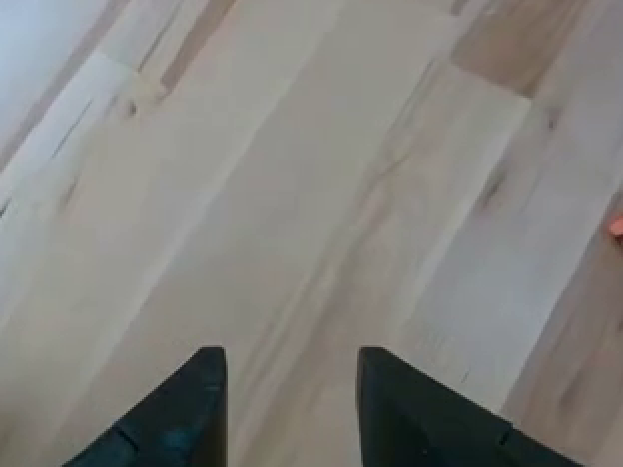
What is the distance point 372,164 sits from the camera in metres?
0.269

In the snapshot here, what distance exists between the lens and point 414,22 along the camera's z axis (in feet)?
0.952

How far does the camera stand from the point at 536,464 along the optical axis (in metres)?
0.068

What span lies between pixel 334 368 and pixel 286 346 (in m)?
0.020

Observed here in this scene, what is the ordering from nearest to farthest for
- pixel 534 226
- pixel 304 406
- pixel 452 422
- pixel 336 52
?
pixel 452 422, pixel 304 406, pixel 534 226, pixel 336 52

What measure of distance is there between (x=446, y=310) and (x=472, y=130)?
76mm

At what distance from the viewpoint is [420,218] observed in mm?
261

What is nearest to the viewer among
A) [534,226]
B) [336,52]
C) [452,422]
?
[452,422]

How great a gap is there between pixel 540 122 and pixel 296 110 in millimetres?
98

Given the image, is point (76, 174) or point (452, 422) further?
point (76, 174)

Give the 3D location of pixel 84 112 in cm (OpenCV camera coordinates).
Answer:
(-10.0, -5.3, 27.8)

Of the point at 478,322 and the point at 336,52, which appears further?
the point at 336,52

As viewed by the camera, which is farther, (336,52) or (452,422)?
(336,52)

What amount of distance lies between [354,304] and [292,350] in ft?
0.097

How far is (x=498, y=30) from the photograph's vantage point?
28.8 centimetres

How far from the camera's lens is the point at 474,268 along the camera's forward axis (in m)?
0.255

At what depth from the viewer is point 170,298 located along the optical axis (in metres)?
0.251

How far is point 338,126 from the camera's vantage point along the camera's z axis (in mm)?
275

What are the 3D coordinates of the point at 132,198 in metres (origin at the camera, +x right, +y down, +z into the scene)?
(-0.075, -0.015, 0.265)

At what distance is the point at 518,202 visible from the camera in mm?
263

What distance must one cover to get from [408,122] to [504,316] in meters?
0.087

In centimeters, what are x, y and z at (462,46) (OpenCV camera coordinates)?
(6.3, -7.9, 28.6)

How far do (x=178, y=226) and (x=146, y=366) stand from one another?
0.058 m
